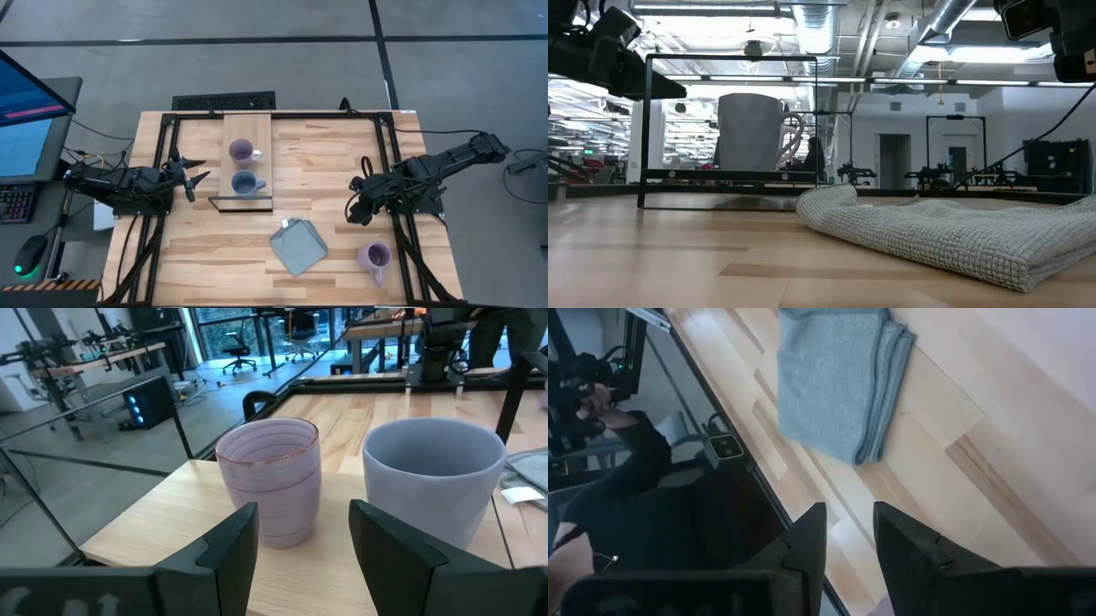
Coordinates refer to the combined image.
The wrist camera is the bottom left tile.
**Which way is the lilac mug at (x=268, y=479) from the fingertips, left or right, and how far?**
16 mm to the left

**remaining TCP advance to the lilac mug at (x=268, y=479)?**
92 mm

